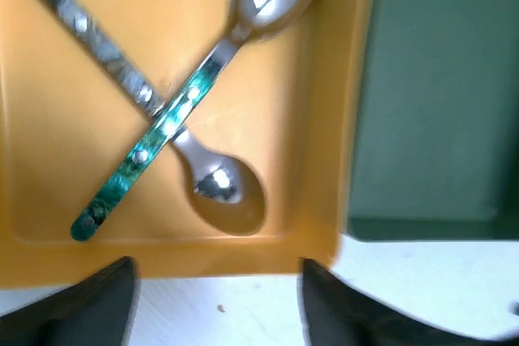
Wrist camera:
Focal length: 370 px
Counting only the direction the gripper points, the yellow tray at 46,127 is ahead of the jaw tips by 8.8 cm.
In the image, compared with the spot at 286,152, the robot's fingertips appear lower.
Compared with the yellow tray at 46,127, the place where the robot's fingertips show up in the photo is lower.
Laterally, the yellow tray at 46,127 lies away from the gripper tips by 9.7 cm left.
